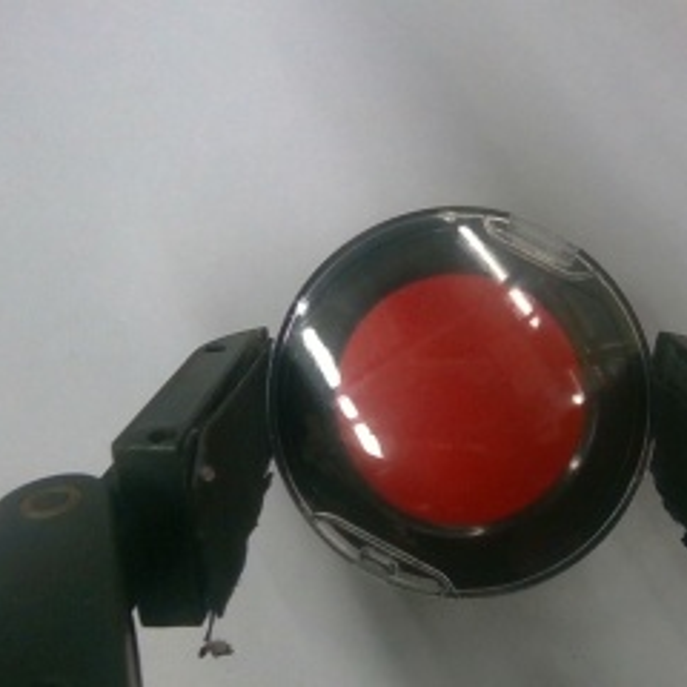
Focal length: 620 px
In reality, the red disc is 33 mm wide.
